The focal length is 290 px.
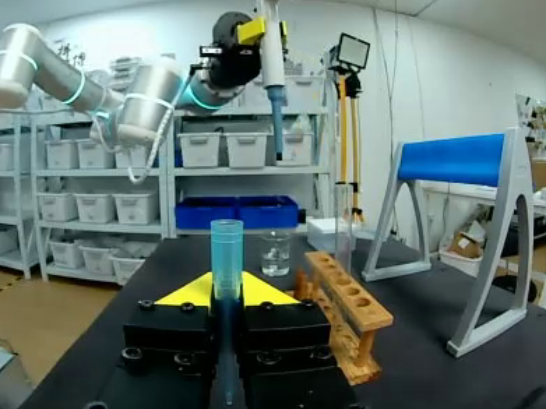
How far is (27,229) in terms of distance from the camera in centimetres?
206.3

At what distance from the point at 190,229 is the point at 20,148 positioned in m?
1.747

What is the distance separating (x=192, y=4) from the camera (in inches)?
89.01

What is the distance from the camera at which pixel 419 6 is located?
2364 mm

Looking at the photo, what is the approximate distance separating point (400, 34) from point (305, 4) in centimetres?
109.9

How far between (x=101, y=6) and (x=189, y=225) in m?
2.371

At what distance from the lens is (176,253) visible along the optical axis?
29.56 inches

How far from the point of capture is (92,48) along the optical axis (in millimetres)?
2173

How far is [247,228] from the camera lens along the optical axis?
2004mm

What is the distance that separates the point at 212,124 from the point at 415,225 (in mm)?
2257

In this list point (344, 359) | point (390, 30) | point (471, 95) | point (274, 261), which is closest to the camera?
point (344, 359)

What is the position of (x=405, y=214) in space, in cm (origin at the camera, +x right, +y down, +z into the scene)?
(136.8, 13.0, 281.9)

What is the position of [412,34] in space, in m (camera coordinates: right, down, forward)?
(1.640, -1.798, 2.615)

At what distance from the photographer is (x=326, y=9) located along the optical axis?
244.3 cm

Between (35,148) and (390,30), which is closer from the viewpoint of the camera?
(35,148)

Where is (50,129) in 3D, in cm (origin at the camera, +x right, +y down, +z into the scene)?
(-206.8, -66.2, 212.1)

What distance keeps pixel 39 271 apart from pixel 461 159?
3007 mm

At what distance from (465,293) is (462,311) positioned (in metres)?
0.071

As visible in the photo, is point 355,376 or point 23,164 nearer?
point 355,376

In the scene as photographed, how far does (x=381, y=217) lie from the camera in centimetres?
55.3

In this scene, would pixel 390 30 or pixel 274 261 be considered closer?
pixel 274 261

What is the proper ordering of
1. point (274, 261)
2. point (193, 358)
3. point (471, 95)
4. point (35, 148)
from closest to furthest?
1. point (193, 358)
2. point (274, 261)
3. point (35, 148)
4. point (471, 95)

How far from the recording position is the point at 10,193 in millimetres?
2173
